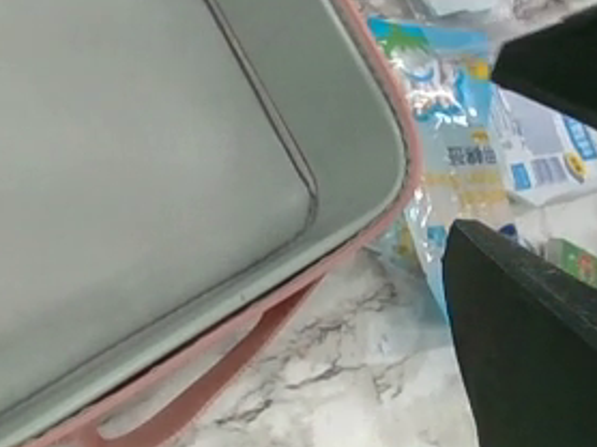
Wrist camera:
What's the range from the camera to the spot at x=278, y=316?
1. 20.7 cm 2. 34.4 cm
2
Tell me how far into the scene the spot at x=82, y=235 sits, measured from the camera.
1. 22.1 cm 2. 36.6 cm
2
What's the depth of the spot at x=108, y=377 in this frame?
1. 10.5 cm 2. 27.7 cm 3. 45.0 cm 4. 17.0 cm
2
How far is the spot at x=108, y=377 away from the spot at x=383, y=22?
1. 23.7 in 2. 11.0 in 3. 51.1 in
2
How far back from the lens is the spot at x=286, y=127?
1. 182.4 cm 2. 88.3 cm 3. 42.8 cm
3
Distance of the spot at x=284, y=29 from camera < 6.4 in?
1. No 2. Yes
1
